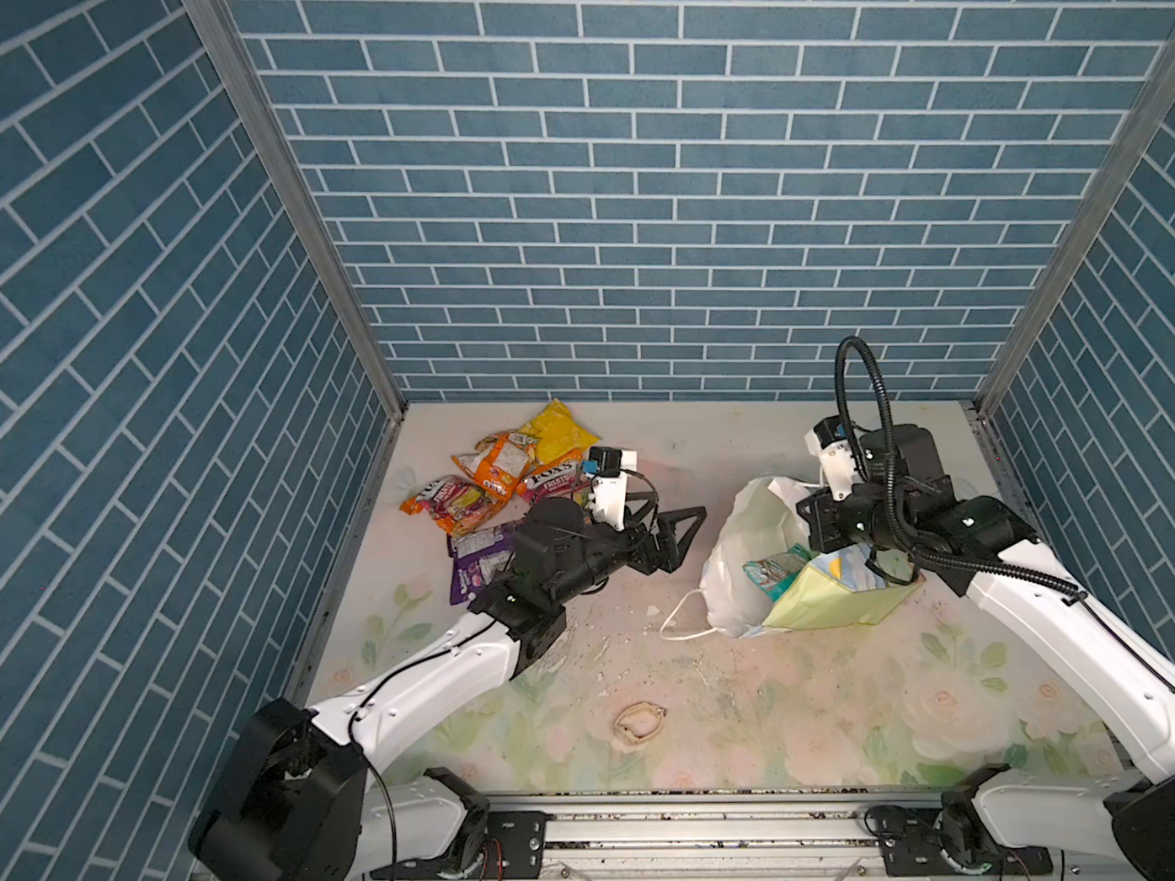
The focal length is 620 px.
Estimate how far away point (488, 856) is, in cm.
73.5
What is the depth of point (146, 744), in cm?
67.1
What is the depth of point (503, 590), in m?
0.638
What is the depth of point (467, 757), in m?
0.824
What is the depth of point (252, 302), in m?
0.858
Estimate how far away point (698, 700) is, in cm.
87.0
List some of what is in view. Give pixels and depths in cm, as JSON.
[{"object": "yellow snack packet", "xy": [558, 434], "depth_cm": 115.7}, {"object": "aluminium base rail", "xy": [631, 837], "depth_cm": 76.9}, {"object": "beige rubber band", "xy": [626, 738], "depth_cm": 82.0}]
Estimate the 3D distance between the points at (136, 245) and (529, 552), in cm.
54.3
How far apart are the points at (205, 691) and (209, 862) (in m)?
0.416
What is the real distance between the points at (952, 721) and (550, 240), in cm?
94.2
